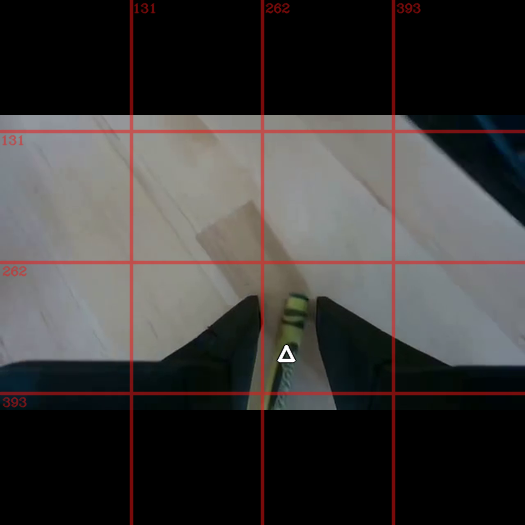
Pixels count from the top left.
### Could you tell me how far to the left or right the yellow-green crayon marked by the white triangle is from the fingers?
left: 2 mm

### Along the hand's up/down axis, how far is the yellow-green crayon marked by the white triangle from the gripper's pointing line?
down: 9 mm

